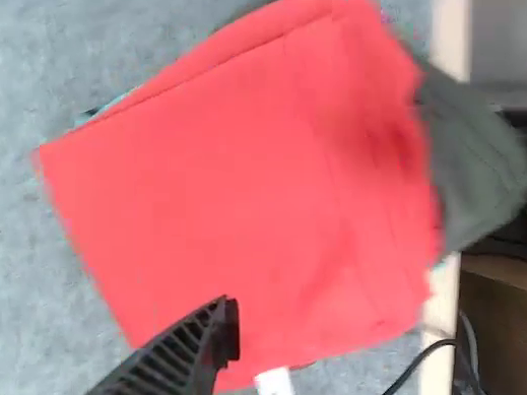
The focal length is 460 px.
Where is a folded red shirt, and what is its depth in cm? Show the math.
Position in the image: (257, 194)
Edges: (189, 53), (349, 350)
Apparent span = √((349 - 189)² + (350 - 53)²) = 337 px
Physical span ≈ 16.6 cm
Depth = focal length × physical span / apparent span = 460 × 16.6 / 337 = 22.7 cm
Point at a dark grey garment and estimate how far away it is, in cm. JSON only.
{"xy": [470, 163], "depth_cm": 22.3}
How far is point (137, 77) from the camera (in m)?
0.249
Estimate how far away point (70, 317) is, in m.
0.270
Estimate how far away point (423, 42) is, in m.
0.230
